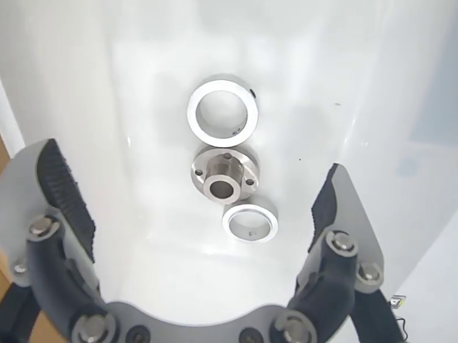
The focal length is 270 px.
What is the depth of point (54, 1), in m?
0.182
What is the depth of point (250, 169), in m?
0.208
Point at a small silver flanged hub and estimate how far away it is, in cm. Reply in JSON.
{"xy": [226, 175], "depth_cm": 19.6}
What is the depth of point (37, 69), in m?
0.212
